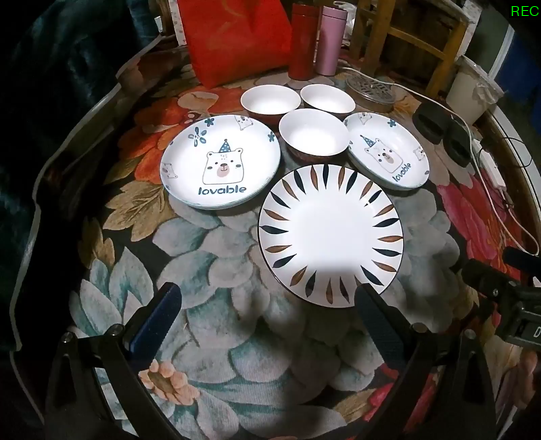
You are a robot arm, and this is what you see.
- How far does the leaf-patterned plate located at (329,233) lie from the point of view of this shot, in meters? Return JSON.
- {"result_m": 0.276}
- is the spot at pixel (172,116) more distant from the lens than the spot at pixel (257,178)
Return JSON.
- {"result": true}
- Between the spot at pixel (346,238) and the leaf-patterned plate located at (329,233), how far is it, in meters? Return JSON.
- {"result_m": 0.025}
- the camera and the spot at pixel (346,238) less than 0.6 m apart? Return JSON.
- {"result": true}
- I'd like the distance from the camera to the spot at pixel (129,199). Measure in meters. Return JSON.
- {"result_m": 0.298}
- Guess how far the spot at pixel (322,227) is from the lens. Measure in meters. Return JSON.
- {"result_m": 0.280}
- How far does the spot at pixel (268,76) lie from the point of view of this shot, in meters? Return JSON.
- {"result_m": 0.451}
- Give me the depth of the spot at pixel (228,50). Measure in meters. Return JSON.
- {"result_m": 0.339}
